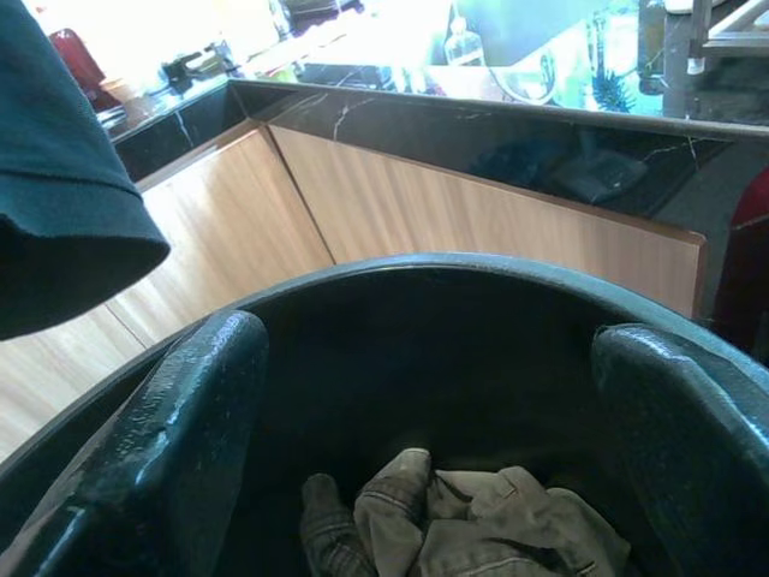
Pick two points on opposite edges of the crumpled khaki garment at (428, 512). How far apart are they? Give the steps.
Real size ≈ 15.8 cm
Endpoints: (303, 512), (597, 512)
Size in the image = 597 - 303 = 294 px
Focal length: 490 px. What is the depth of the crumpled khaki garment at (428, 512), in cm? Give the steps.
Distance = focal length · real size / size in the image = 490 · 15.8 / 294 = 26.3 cm
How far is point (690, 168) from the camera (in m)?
0.37
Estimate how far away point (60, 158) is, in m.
0.18
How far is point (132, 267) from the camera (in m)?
0.23
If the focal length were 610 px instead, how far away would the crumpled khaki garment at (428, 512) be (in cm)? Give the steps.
Distance = focal length · real size / size in the image = 610 · 15.8 / 294 = 32.8 cm
